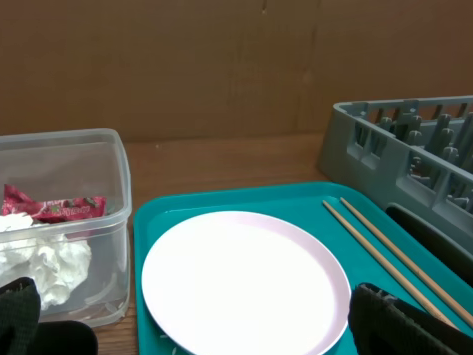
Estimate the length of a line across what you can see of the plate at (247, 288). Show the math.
Real span ≈ 18.3 cm
Opposite edges: (141, 285), (349, 285)
Apparent span = 349 - 141 = 208 px
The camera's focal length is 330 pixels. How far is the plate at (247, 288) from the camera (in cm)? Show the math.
Depth = focal length * real span / apparent span = 330 * 18.3 / 208 = 29.0 cm
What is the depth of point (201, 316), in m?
0.273
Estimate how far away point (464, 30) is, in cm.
60.9
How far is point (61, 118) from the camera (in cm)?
57.2
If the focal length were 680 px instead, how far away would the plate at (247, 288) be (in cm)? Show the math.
Depth = focal length * real span / apparent span = 680 * 18.3 / 208 = 59.8 cm
